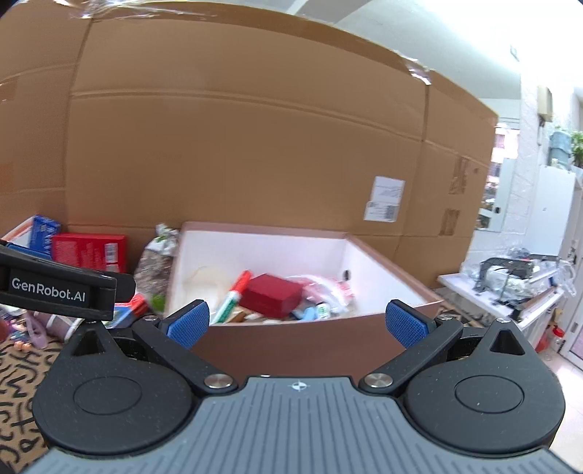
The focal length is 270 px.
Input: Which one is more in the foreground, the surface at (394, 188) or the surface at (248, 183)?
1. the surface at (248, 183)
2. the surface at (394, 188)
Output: 1
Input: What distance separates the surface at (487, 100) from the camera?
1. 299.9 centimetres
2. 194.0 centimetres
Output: 2
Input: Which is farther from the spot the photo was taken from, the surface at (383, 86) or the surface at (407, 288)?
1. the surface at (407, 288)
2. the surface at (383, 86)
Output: 2
